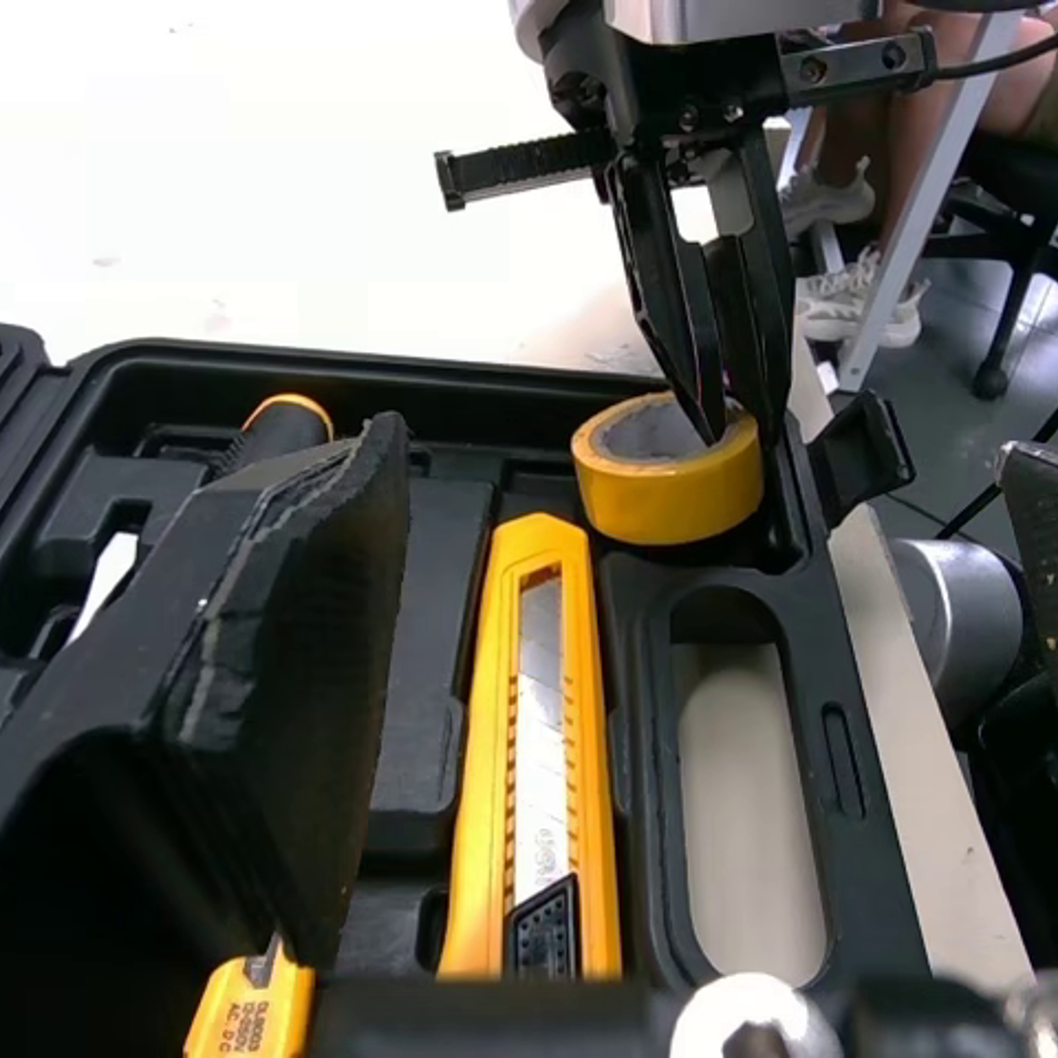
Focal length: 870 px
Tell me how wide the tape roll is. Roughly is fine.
4 cm

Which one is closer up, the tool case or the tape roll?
the tool case

